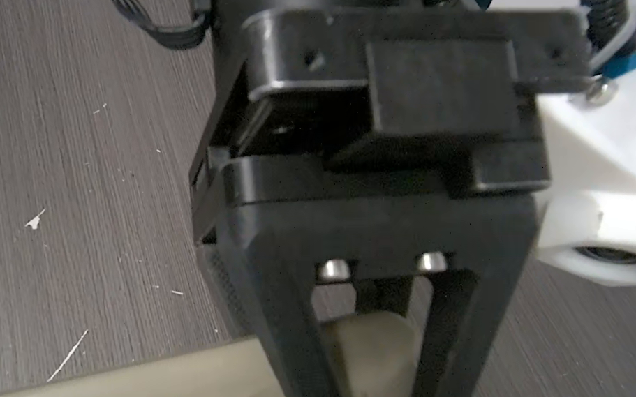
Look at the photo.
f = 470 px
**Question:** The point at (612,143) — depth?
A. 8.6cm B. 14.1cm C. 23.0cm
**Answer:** B

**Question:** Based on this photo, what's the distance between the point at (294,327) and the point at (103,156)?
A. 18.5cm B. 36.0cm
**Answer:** B

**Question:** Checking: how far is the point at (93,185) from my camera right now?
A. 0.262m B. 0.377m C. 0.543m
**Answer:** B

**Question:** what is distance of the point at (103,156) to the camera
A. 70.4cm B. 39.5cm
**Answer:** B

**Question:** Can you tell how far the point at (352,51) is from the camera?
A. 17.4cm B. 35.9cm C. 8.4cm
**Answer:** C

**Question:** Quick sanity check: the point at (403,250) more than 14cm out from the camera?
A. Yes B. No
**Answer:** B

